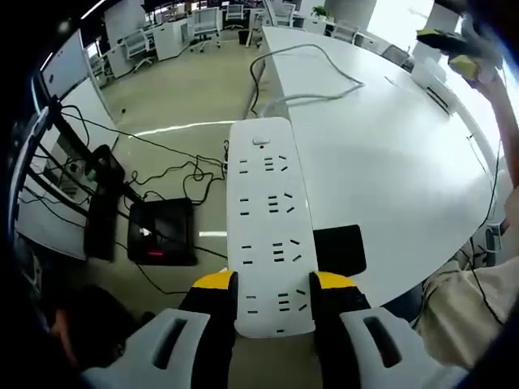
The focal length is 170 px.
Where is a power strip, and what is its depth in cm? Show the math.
Pixel: (272, 223)
Opposite edges: (227, 231), (311, 223)
Apparent size = √((311 − 227)² + (231 − 223)²) = 84 px
Physical size ≈ 7.1 cm
Distance from the camera = focal length × physical size ÷ apparent size = 170 × 7.1 ÷ 84 = 14.4 cm
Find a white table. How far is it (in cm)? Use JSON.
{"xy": [389, 154], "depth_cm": 22.3}
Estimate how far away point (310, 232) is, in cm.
13.8
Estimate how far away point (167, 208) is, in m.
0.817
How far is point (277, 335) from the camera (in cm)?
9.8
